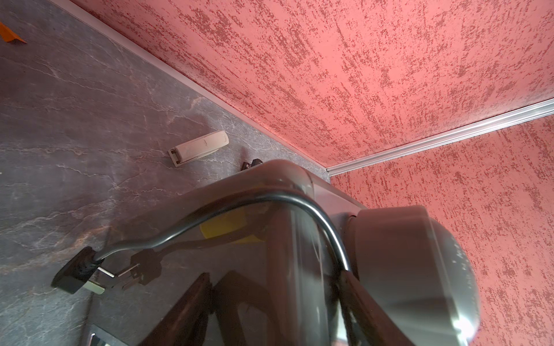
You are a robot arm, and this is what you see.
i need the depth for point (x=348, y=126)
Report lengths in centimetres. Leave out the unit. 62.0
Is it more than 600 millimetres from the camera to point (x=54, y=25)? no
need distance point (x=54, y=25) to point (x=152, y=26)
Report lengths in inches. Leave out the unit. 4.7
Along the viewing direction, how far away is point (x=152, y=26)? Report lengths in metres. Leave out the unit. 0.319
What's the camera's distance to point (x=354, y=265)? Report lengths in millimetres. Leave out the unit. 88
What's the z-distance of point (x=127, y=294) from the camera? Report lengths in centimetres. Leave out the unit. 16.6
